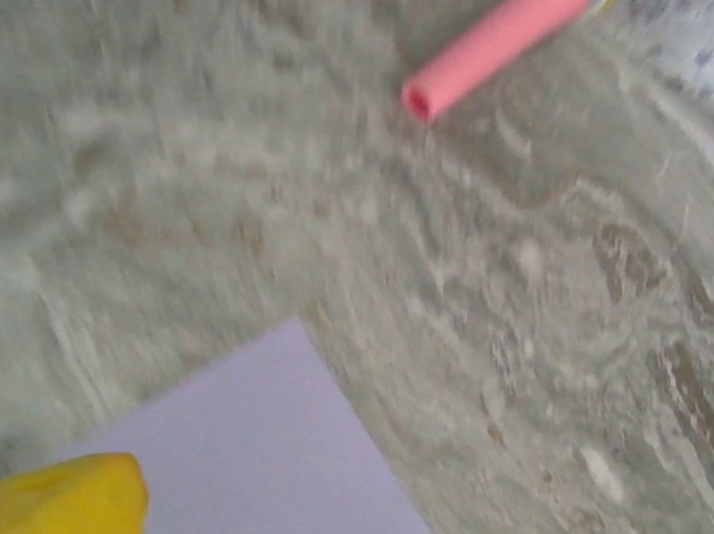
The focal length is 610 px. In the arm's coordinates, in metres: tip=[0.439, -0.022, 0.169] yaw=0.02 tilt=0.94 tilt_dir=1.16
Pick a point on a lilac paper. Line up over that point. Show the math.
Lilac paper: at (282, 525)
Going straight down, the gripper lands at: (237, 491)
Error right in the image ≈ 0.018 m
Error up in the image ≈ -0.011 m
Image right, in the arm's axes = (cos(yaw), sin(yaw)) = (cos(0.02), sin(0.02)) = (1.000, 0.020)
Image up, in the arm's axes = (-sin(yaw), cos(yaw)) = (-0.020, 1.000)
Move = error right × image right + error up × image up = 0.018 × (1.000, 0.020) + (-0.011) × (-0.020, 1.000) = (0.018, -0.011) m
New position = tip + move = (0.439, -0.022) + (0.018, -0.011) = (0.457, -0.033) m
Length of the move = √(0.018² + (-0.011)²) = 0.021 m
Lined up already (within 0.02 m)? 0.021 ≥ 0.02, so no
